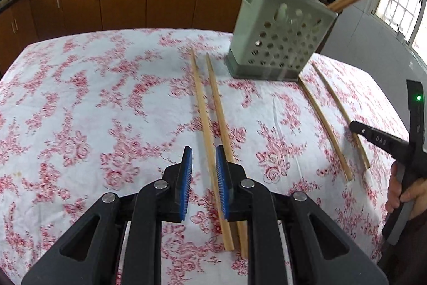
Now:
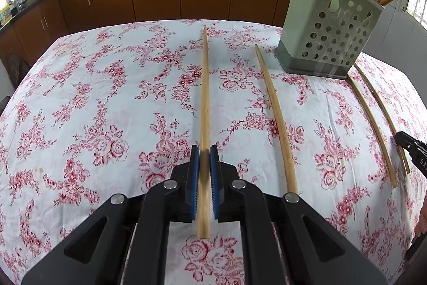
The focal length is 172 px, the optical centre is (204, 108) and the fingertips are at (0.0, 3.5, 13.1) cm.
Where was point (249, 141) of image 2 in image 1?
[192, 142]
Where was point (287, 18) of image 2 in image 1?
[236, 28]
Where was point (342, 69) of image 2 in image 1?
[292, 73]
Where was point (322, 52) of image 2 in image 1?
[269, 58]
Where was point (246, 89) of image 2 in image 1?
[192, 95]
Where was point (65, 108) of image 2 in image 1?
[37, 116]
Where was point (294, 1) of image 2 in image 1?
[242, 12]
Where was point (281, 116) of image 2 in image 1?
[223, 119]
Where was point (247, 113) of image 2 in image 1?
[192, 117]
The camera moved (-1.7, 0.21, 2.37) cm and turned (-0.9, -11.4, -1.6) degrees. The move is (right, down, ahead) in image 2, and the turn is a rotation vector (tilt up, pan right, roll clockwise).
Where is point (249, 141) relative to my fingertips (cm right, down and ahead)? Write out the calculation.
Match in image 1: (192, 142)
Lens distortion: small
Corrected for the turn = (192, 142) rotated by (0.9, 11.4, 1.6) degrees = (225, 140)
Parallax in x = 225 - 249 = -24 px
Pixels from centre = 225 - 204 = 21 px
Depth = (focal length × move right - pixels from centre × move ahead) / parallax = (172 × (-1.7) - 21 × 2.37) / (-24) = (-292.4 - 49.77) / (-24) = -342.17 / (-24) = 14.3 cm
Right of the camera ≈ 3.9 cm
Down from the camera ≈ 2.9 cm
Offset = (right, down, depth) - fingertips = (3.9, 2.9, 14.3) - (0.0, 3.5, 13.1) = (3.9, -0.6, 1.2) cm
Would closing now pinch that exact spot? maybe
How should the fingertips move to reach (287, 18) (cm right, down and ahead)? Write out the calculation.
Match in image 1: (236, 28)
Lens distortion: too large to triangulate
Estimated depth ≈ 18.1 cm
Right of the camera ≈ 10.8 cm
Down from the camera ≈ -11.5 cm
Offset = (right, down, depth) - fingertips = (10.8, -11.5, 18.1) - (0.0, 3.5, 13.1) = (10.8, -15.0, 5.0) cm
Would closing now pinch that exact spot? no
